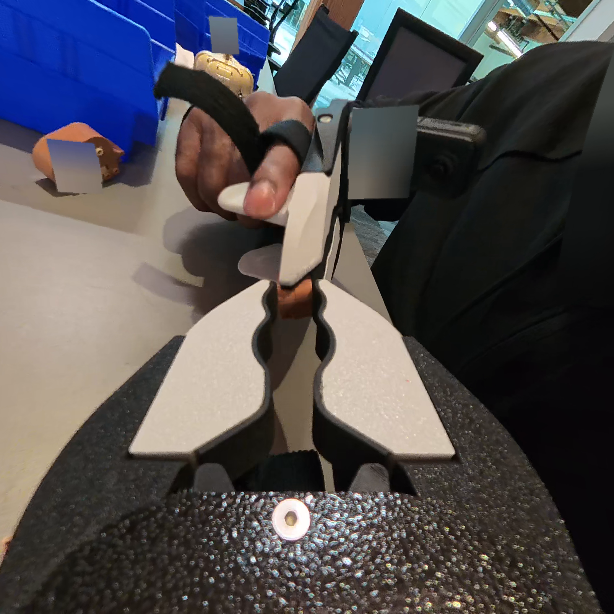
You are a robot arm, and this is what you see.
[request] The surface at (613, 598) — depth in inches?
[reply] 6.2
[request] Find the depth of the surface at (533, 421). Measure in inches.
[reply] 7.9
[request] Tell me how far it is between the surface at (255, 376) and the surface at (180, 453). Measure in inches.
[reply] 1.0
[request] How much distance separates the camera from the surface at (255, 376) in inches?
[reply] 3.1
